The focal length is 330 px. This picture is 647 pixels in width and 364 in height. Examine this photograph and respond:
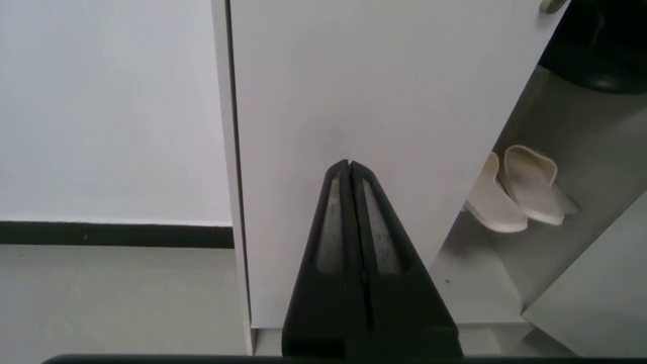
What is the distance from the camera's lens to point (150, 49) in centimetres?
47.8

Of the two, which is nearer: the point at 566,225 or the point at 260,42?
the point at 260,42

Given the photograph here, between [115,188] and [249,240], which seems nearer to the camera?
[249,240]

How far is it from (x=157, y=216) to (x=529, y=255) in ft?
2.32

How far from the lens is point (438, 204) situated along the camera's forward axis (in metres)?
0.34

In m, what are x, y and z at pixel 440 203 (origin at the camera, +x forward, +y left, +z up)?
(0.336, -0.118, -0.018)

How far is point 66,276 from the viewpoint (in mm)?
668

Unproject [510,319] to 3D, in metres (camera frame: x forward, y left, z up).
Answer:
(0.559, -0.315, -0.225)

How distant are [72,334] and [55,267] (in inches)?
6.45

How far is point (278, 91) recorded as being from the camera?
237mm

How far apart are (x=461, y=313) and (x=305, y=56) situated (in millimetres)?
510

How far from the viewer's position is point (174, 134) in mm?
570

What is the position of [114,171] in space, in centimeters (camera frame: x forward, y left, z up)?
(61.2, 38.3, 2.6)

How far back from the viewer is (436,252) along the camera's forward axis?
39.0 cm

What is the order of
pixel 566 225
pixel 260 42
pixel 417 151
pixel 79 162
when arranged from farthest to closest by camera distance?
1. pixel 79 162
2. pixel 566 225
3. pixel 417 151
4. pixel 260 42

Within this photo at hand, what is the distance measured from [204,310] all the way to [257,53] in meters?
0.57

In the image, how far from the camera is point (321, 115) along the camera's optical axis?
25.4cm

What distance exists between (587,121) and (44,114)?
82.2 cm

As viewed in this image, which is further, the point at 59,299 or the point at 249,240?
the point at 59,299

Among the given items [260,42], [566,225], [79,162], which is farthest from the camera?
[79,162]

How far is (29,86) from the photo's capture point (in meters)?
0.51

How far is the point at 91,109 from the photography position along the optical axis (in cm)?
53.4

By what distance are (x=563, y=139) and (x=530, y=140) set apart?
73 millimetres
